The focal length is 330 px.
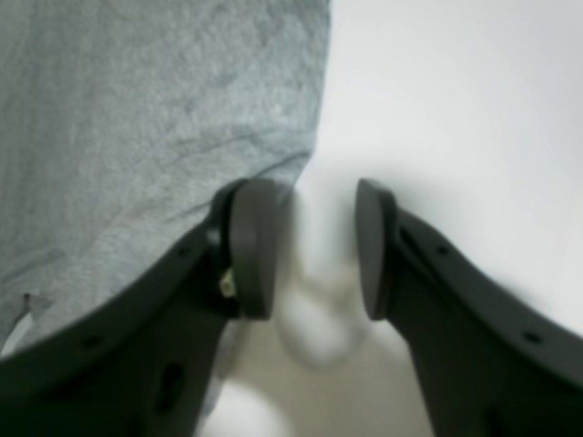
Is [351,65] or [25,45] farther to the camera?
[25,45]

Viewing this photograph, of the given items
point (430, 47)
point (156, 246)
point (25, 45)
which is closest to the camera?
point (430, 47)

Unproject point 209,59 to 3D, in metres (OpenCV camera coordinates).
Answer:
(-0.038, -0.074, 0.157)

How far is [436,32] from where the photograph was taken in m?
0.100

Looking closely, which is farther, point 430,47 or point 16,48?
point 16,48

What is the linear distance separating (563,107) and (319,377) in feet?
0.361

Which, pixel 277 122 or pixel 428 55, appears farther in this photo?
pixel 277 122

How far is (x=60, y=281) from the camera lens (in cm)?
21.0

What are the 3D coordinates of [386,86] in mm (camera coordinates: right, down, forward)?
(32, -44, 109)

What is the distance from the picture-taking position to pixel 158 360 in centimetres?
6.6

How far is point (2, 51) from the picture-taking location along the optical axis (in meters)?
0.312

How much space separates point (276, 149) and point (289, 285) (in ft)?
0.173

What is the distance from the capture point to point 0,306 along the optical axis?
25.6 cm

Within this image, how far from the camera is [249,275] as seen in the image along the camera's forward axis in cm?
8.4

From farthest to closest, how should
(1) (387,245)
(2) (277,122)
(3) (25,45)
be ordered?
(3) (25,45) > (2) (277,122) > (1) (387,245)

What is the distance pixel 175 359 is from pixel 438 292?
0.056 meters

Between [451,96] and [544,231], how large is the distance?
4.6 centimetres

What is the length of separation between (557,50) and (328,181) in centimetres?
7.4

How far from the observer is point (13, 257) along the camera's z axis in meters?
0.258

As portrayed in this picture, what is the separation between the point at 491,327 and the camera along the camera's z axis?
53 millimetres

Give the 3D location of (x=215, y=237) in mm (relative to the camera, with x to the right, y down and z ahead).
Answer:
(-19, 5, 85)

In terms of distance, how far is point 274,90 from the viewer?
0.134m

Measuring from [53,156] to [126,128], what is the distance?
0.085m
